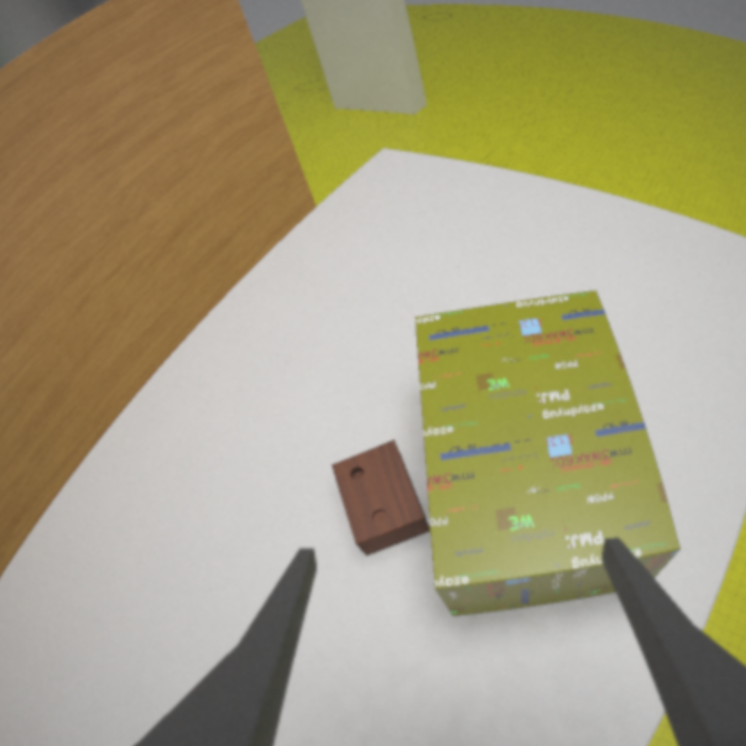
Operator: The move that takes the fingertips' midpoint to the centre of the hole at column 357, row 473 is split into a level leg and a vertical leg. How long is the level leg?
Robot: 146 mm
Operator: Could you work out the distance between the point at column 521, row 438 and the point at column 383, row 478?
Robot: 111 mm
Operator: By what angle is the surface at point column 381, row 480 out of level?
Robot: 0 deg
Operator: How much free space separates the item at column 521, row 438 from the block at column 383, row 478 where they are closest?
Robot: 10 mm
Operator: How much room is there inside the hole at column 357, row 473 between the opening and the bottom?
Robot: 8 mm
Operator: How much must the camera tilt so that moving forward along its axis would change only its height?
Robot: 40 deg
